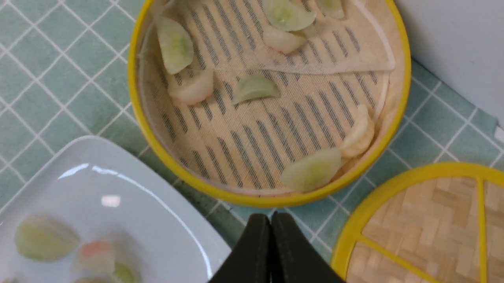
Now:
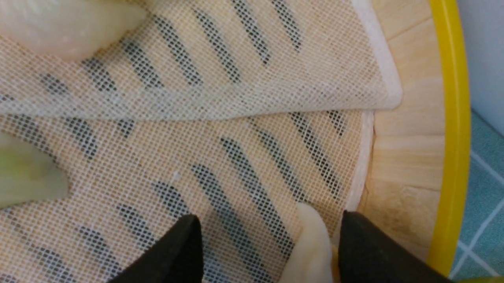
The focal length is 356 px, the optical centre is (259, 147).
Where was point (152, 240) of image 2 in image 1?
[304, 114]
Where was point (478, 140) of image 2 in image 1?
[449, 96]
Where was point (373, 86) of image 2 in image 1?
[386, 62]
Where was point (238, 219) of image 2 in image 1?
[334, 111]
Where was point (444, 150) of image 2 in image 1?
[405, 77]
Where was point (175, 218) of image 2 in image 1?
[312, 108]
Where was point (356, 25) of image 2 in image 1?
[380, 42]
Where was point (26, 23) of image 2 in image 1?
[273, 42]
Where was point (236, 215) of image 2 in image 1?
[333, 109]
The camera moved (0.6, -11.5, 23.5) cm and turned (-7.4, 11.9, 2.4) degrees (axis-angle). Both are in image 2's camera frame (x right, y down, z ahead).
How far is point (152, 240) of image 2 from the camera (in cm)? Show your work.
Match in image 1: (304, 114)
Lens distortion: small
Corrected for the turn = (304, 114) rotated by (7.4, -11.9, -2.4) degrees = (227, 67)
Shift in y = 67 − 240 = -173 px
Pixels from centre = 67 − 147 = -80 px
Depth = (focal length × move down − pixels from centre × move ahead) ÷ shift = (356 × (-11.5) − (-80) × 23.5) ÷ (-173) = (-4094 − (-1880)) ÷ (-173) = -2214 ÷ (-173) = 12.8 cm
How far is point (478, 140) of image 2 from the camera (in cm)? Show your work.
Match in image 1: (449, 96)
Lens distortion: small
Corrected for the turn = (449, 96) rotated by (7.4, -11.9, -2.4) degrees = (363, 48)
Shift in x = 363 − 478 = -115 px
Pixels from centre = 363 − 259 = 104 px
Depth = (focal length × move right − pixels from centre × move ahead) ÷ shift = (356 × 0.6 − 104 × 23.5) ÷ (-115) = (213.6 − 2444) ÷ (-115) = -2230.4 ÷ (-115) = 19.4 cm
